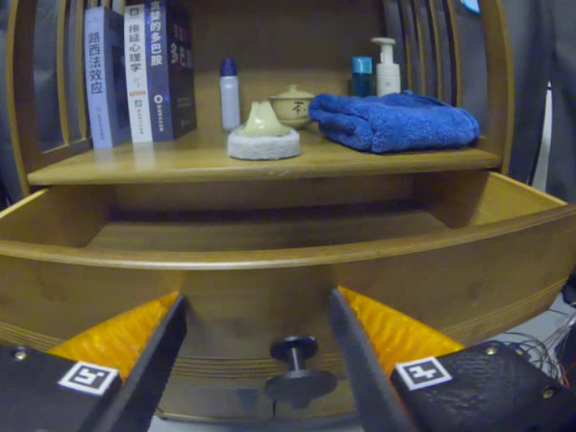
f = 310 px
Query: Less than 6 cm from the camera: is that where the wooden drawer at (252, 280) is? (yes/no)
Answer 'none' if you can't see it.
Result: no
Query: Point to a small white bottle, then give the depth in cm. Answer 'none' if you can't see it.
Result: (231, 93), 47.4 cm
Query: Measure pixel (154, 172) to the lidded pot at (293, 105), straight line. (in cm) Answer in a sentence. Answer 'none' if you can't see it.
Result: Measured point to point, pixel (154, 172) and the lidded pot at (293, 105) are 28.9 cm apart.
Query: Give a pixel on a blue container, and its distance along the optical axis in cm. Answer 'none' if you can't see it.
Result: (360, 75), 49.6 cm
